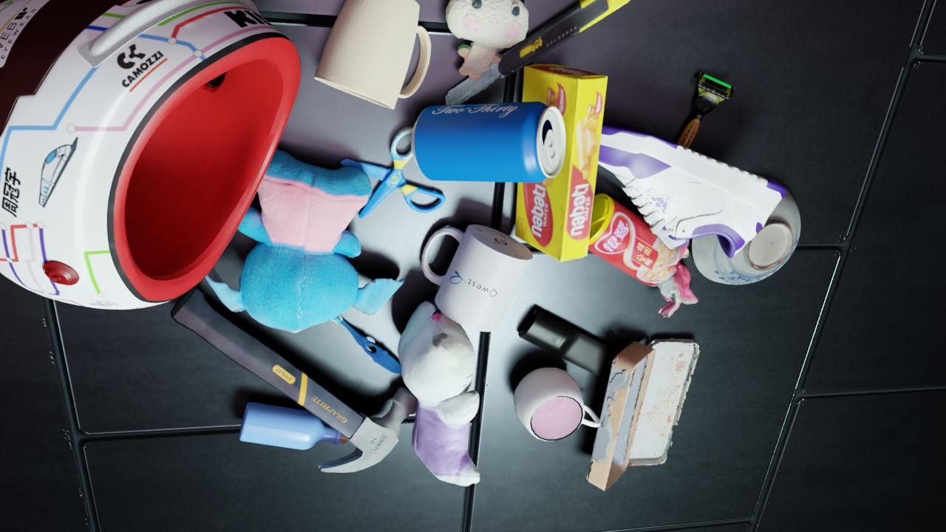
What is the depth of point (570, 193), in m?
0.721
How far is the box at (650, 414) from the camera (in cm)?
95.3
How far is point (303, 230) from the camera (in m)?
0.686
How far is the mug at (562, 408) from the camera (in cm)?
90.0
